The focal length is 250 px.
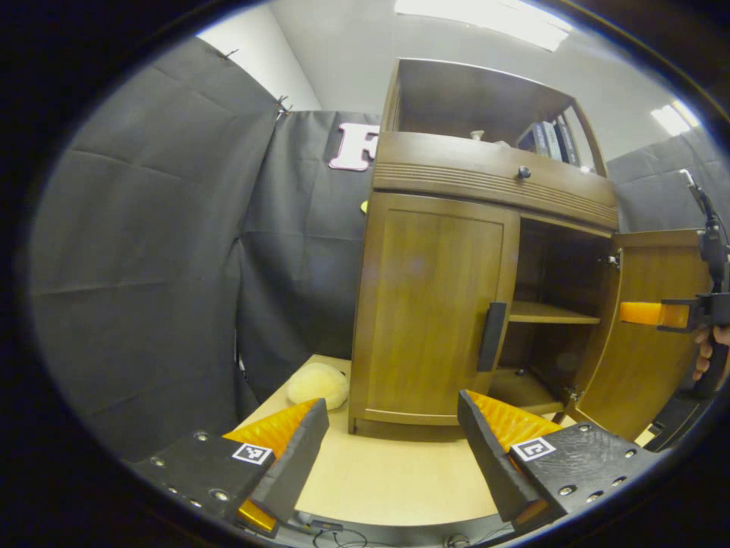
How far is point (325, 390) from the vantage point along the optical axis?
1.899 feet

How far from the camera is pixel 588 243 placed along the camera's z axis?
17.60 inches

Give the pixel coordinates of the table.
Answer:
[388,479]

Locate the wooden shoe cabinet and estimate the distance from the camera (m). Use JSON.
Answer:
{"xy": [487, 175], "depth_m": 0.403}

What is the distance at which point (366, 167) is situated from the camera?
3.572ft

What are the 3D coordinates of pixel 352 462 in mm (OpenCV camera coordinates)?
(-43, 471, 384)

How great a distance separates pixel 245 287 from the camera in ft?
3.474

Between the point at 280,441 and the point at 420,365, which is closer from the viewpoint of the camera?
the point at 280,441

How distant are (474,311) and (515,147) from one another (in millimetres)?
841

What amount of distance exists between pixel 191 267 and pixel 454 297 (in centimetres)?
88.4

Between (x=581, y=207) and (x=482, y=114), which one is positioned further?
(x=482, y=114)

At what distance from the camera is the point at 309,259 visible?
3.472 feet

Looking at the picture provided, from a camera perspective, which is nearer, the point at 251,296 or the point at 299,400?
the point at 299,400

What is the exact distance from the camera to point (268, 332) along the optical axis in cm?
107.4

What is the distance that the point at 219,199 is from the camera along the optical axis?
2.811ft

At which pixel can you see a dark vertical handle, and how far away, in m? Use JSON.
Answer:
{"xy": [493, 337], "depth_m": 0.376}

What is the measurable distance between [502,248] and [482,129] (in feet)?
2.399

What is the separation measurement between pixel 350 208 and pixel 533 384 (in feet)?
3.522

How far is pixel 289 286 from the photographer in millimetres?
1064

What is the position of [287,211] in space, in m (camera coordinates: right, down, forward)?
(-0.368, -0.331, 1.063)
